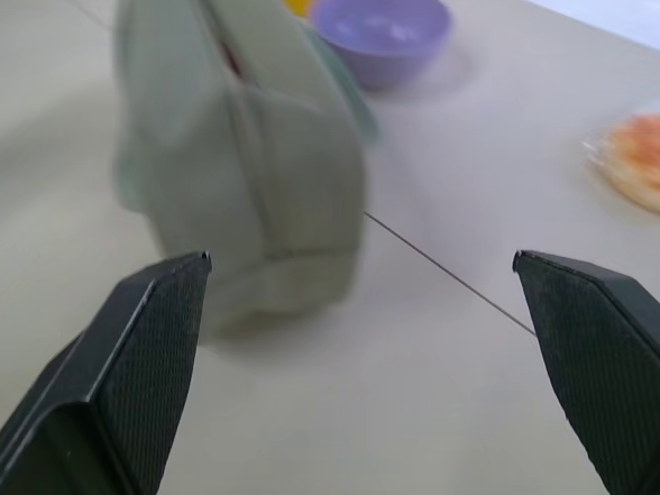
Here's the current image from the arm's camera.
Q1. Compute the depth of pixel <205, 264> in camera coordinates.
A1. 9.9 cm

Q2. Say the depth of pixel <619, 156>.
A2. 37.1 cm

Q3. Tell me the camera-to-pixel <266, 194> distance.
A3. 19.3 cm

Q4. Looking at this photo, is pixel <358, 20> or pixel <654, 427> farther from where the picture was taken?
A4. pixel <358, 20>

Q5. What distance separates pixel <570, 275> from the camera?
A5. 8.2 cm

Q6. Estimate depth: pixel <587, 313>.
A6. 7.7 cm

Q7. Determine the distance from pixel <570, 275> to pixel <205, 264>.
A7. 7.4 cm

